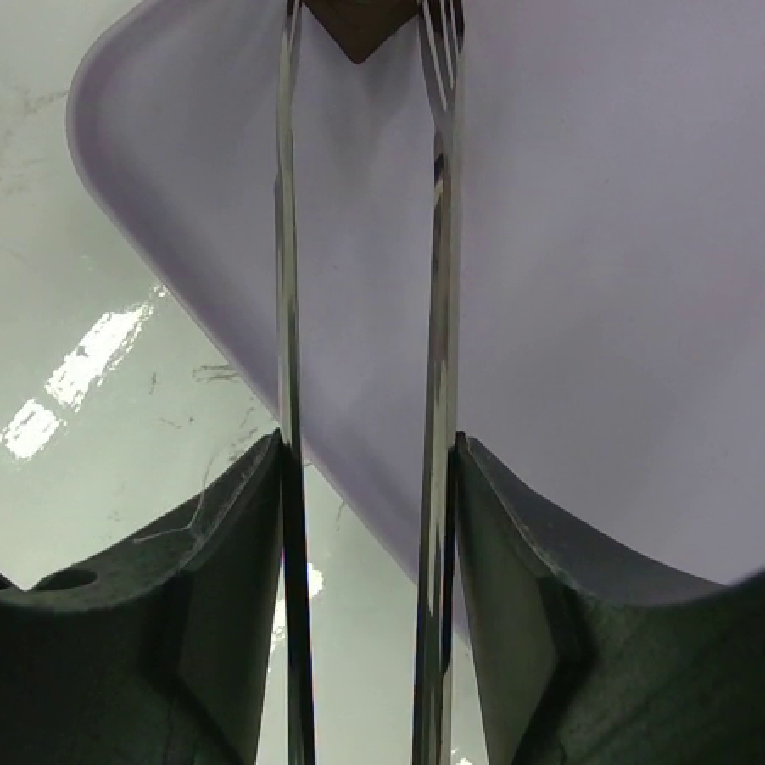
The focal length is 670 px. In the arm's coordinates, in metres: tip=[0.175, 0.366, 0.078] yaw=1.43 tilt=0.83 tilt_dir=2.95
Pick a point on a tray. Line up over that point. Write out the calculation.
Tray: pixel (652, 258)
Going straight down, the gripper lands at: (358, 419)
Error right in the picture ~ 0.096 m
Error up in the picture ~ 0.051 m
Picture right, in the arm's axes = (cos(yaw), sin(yaw)) = (cos(1.43), sin(1.43)) = (0.140, 0.990)
Picture up, in the arm's axes = (-sin(yaw), cos(yaw)) = (-0.990, 0.140)
Move = error right * picture right + error up * picture up = 0.096 * (0.140, 0.990) + 0.051 * (-0.990, 0.140) = (-0.037, 0.102) m
Target = tip + move = (0.175, 0.366) + (-0.037, 0.102) = (0.138, 0.468) m
Length of the move = sqrt((-0.037)**2 + 0.102**2) = 0.109 m
Lined up before moving (within 0.02 m)? 0.109 >= 0.02, so no
